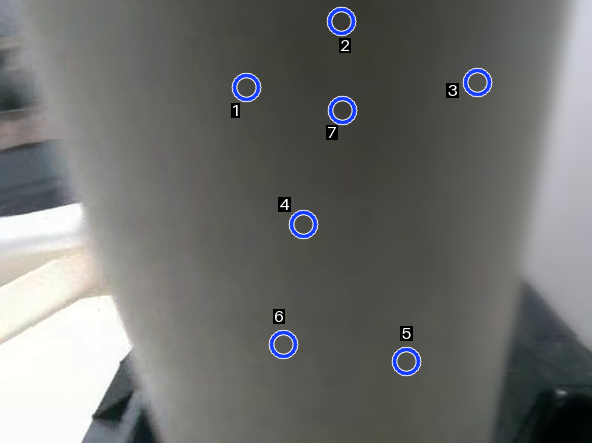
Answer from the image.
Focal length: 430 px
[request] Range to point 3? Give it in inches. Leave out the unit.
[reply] 1.7
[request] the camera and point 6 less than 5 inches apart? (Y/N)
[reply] Y
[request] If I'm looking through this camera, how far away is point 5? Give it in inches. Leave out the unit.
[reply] 2.1
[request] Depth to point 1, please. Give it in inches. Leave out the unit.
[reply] 1.7
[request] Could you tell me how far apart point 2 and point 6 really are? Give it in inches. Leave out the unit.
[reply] 1.5
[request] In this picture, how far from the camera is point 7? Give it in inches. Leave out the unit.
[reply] 1.7
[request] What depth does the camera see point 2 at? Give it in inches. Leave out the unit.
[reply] 1.6
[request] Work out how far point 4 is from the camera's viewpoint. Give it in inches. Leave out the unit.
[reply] 1.9
